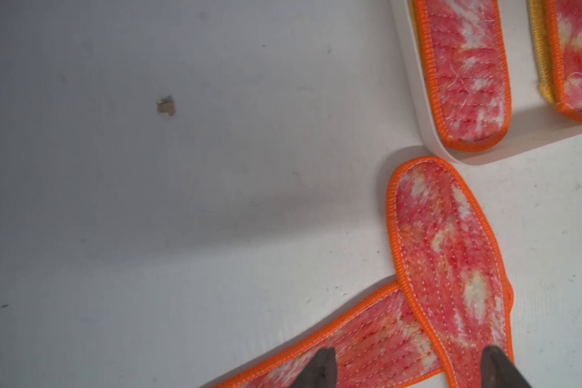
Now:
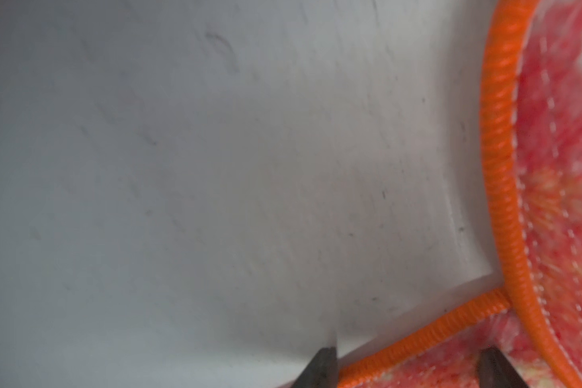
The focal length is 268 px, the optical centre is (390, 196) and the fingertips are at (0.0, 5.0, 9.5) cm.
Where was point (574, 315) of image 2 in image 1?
[421, 286]
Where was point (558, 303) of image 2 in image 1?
[415, 279]
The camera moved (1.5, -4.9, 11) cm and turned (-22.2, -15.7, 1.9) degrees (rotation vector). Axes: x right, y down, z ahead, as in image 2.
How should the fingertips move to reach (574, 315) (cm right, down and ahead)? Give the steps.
In image 1: (421, 286)
Lens distortion: small
Without the rotation = (421, 286) rotated by (22.2, 15.7, -1.9) degrees = (498, 178)
Disparity in y = 178 - 315 = -137 px
Pixels from centre = 178 - 196 = -18 px
Depth = (focal length * move down - pixels from centre * move ahead) / disparity = (268 * (-4.9) - (-18) * 11) / (-137) = (-1313.2 - (-198)) / (-137) = -1115.2 / (-137) = 8.1 cm
Right of the camera ≈ 5.5 cm
Down from the camera ≈ 3.3 cm
Offset = (right, down, depth) - fingertips = (5.5, 3.3, 8.1) - (0.0, 5.0, 9.5) = (5.5, -1.7, -1.4) cm
Between the fingers? no
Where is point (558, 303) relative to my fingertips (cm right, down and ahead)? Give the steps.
In image 1: (415, 279)
Lens distortion: small
Without the rotation = (415, 279) rotated by (22.2, 15.7, -1.9) degrees = (492, 172)
Disparity in y = 172 - 303 = -131 px
Pixels from centre = 172 - 196 = -24 px
Depth = (focal length * move down - pixels from centre * move ahead) / disparity = (268 * (-4.9) - (-24) * 11) / (-131) = (-1313.2 - (-264)) / (-131) = -1049.2 / (-131) = 8.0 cm
Right of the camera ≈ 5.0 cm
Down from the camera ≈ 3.0 cm
Offset = (right, down, depth) - fingertips = (5.0, 3.0, 8.0) - (0.0, 5.0, 9.5) = (5.0, -2.0, -1.5) cm
Between the fingers? no
